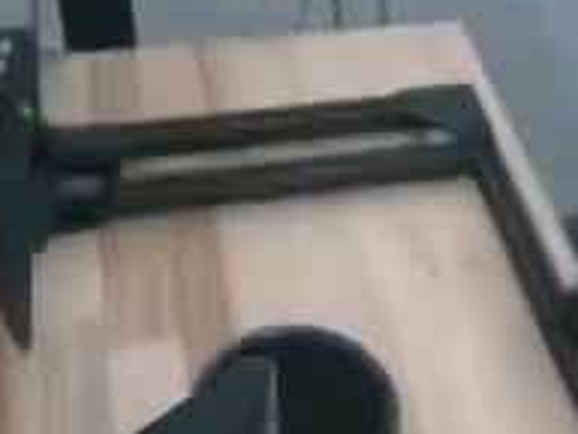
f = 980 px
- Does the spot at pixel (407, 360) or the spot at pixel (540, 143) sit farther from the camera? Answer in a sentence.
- Of the spot at pixel (407, 360) and the spot at pixel (540, 143), the camera is farther from the spot at pixel (540, 143).
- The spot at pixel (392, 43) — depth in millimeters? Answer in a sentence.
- From where the picture was taken, the spot at pixel (392, 43) is about 804 millimetres away.
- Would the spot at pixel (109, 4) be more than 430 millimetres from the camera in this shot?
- Yes
